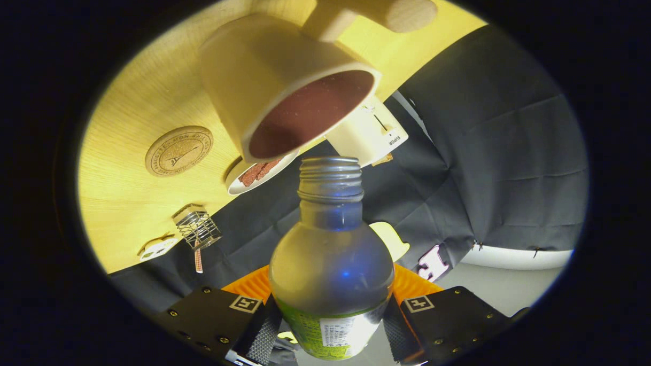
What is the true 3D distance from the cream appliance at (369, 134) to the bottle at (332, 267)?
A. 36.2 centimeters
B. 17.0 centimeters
A. 36.2 centimeters
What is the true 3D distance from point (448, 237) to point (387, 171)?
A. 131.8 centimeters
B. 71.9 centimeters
B. 71.9 centimeters
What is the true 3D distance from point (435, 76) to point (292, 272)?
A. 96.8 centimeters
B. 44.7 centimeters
A. 96.8 centimeters
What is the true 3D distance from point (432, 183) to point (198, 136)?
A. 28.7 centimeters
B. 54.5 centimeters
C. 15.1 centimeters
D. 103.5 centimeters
D. 103.5 centimeters
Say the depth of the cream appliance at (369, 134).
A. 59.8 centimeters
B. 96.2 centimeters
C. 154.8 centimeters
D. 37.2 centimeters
D. 37.2 centimeters
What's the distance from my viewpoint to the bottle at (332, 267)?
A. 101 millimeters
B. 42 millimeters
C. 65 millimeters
C. 65 millimeters
